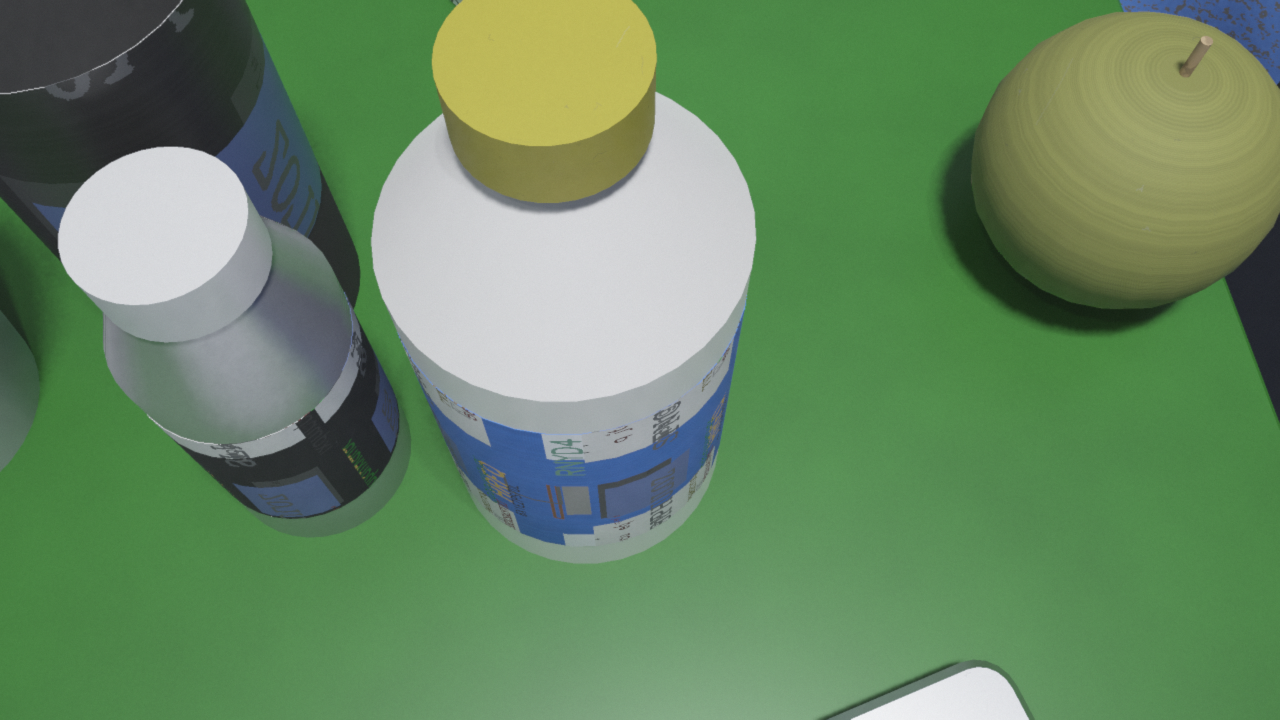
Given point <1277, 61> and point <1101, 168>, the farther one from the lens is point <1277, 61>.
The picture puts the bottle at <236, 341> at a depth of 18.6cm.
Checking point <784, 499> against point <510, 205>, the farther from the camera turns out to be point <784, 499>.
From where the picture was taken, point <754, 293> is about 28.9cm away.
The distance from the camera to point <603, 462> is 19.7cm.
Measured from the camera, point <1257, 82> is 24.0cm away.
